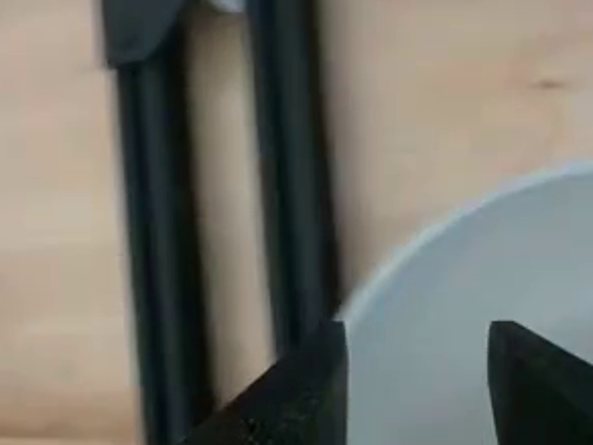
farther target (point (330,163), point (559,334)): Point (330,163)
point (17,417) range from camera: 293 millimeters
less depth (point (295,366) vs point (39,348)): Point (295,366)
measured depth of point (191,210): 255 millimeters
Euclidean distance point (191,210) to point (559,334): 140 millimeters
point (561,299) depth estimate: 186 millimeters
